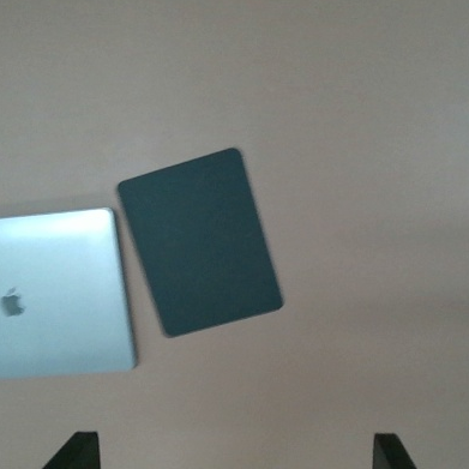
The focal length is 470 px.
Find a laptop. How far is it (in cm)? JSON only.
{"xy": [14, 295], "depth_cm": 60.1}
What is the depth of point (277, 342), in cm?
60.5
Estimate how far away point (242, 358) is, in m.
0.611
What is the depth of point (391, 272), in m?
0.582
